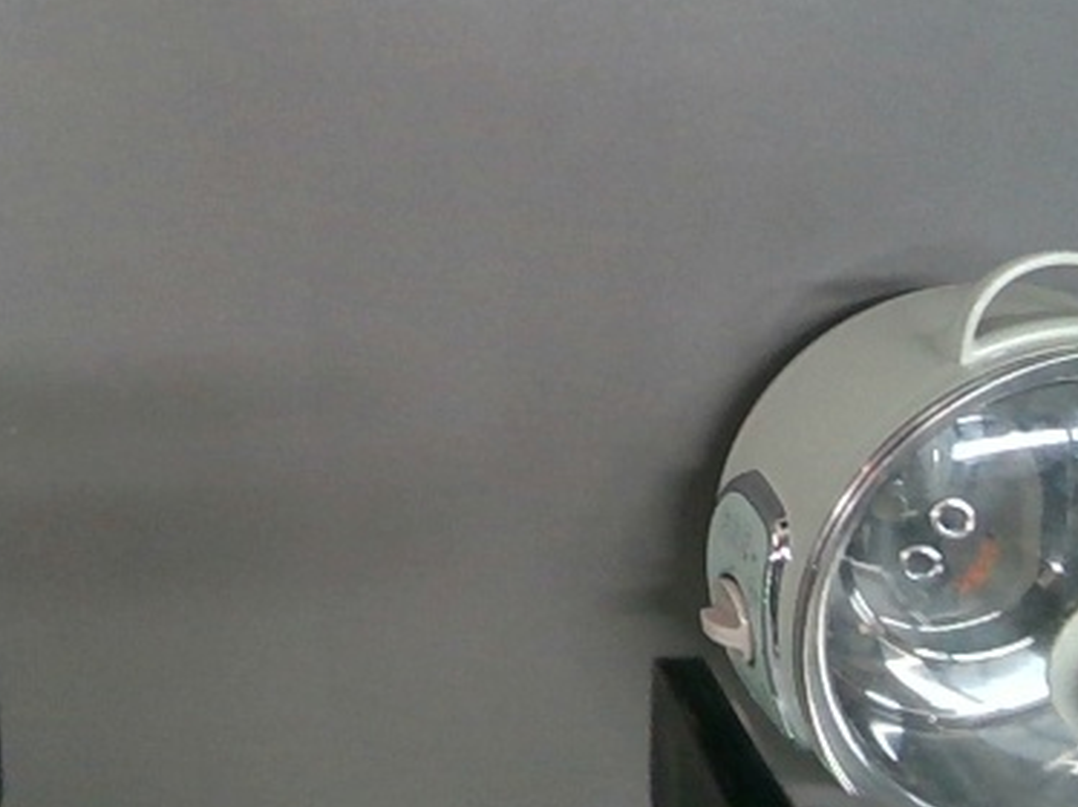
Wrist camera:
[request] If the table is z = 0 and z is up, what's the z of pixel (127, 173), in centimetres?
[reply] 0.0
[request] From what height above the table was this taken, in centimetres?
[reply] 54.9
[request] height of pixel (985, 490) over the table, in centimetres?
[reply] 8.2
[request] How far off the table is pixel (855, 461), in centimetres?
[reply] 11.0
